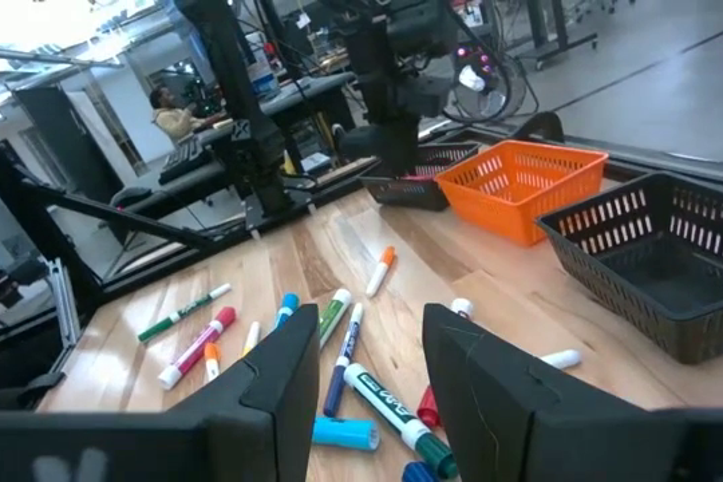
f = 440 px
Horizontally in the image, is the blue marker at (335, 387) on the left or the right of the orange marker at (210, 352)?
right

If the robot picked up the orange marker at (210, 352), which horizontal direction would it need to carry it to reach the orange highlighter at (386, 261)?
right

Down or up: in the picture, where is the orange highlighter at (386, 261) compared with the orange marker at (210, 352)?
up

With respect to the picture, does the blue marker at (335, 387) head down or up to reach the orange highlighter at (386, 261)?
up

